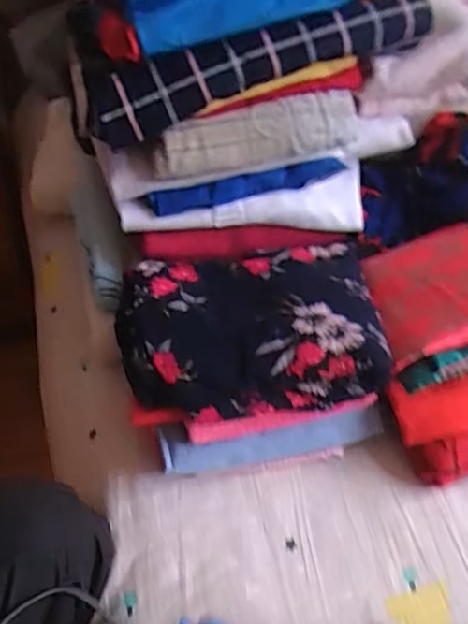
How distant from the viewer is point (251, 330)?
1.797 ft

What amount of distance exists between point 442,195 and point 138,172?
322 mm

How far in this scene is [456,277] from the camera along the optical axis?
22.69 inches

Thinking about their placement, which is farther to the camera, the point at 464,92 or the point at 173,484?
the point at 464,92

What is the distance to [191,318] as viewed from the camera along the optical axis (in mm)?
571

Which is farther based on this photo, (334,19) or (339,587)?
(334,19)

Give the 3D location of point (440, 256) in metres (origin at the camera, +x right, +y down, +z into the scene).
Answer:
(0.197, -0.050, 0.603)

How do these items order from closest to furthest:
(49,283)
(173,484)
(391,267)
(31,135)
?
(173,484) < (391,267) < (49,283) < (31,135)

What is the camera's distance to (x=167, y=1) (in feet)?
1.823

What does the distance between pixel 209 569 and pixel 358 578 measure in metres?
0.127

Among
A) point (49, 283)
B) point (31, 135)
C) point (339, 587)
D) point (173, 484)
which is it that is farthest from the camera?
point (31, 135)

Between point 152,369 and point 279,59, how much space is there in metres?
0.300

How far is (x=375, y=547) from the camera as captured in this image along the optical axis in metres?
0.524

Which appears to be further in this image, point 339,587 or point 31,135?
point 31,135

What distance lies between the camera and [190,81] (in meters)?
0.570

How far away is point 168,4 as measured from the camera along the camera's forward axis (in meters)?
0.558

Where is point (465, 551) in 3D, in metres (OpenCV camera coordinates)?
(0.202, 0.209, 0.525)

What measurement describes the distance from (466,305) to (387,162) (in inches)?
8.45

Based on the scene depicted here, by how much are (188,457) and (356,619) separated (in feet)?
0.631

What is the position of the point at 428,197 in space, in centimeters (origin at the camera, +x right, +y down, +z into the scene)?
(20.8, -12.0, 68.5)

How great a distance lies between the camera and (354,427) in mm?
574

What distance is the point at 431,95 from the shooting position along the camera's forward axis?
0.675 metres

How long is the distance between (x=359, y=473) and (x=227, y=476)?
12.3 centimetres
